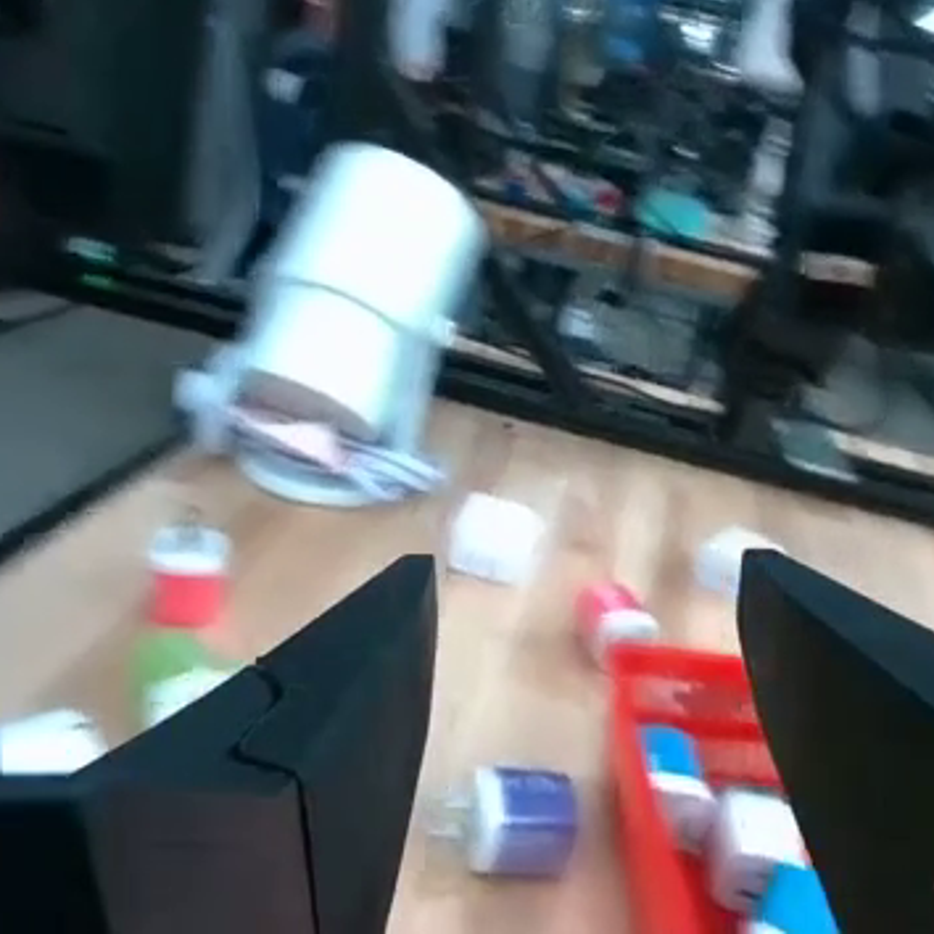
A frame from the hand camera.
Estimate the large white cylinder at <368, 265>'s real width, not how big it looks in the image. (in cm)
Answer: 11.1 cm
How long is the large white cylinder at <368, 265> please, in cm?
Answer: 15.8 cm
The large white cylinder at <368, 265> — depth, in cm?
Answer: 47.7 cm
